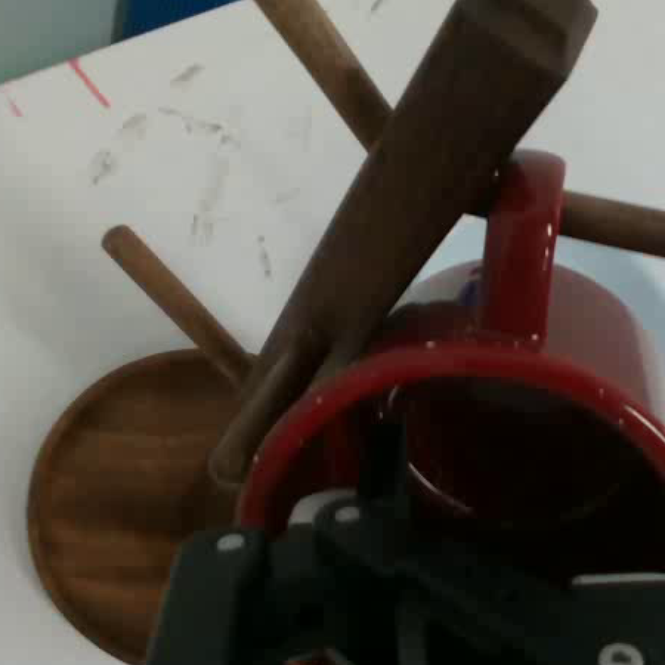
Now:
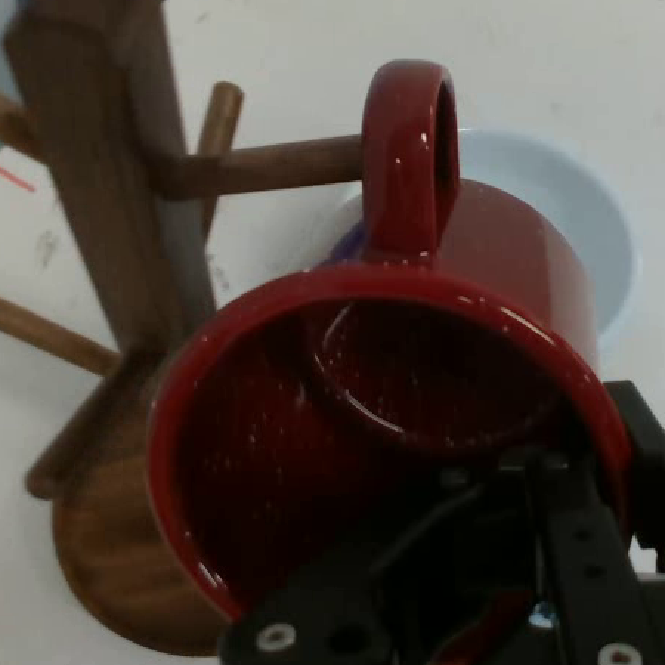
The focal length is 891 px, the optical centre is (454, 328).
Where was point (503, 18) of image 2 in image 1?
[594, 124]
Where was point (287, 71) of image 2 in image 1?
[387, 92]
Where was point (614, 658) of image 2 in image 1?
on the gripper
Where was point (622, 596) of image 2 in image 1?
on the gripper
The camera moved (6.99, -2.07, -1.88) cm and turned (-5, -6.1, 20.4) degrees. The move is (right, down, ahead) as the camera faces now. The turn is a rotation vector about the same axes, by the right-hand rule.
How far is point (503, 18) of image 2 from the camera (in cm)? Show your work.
In image 1: (594, 124)
Lens distortion: small
With the camera's turn undone = (594, 124) rotated by (5, 6.1, -20.4) degrees = (598, -18)
Shift in x = 598 − 503 = 95 px
Pixels from centre = 598 − 454 = 144 px
Depth = (focal length × move right − pixels from centre × move ahead) / shift = (891 × 6.99 − 144 × (-1.88)) / 95 = (6228.09 − (-270.72)) / 95 = 6498.81 / 95 = 68.4 cm
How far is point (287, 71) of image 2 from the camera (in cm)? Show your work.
In image 1: (387, 92)
Lens distortion: small
With the camera's turn undone = (387, 92) rotated by (5, 6.1, -20.4) degrees = (386, 33)
Shift in x = 386 − 287 = 99 px
Pixels from centre = 386 − 454 = -68 px
Depth = (focal length × move right − pixels from centre × move ahead) / shift = (891 × 6.99 − (-68) × (-1.88)) / 99 = (6228.09 − 127.84) / 99 = 6100.25 / 99 = 61.6 cm
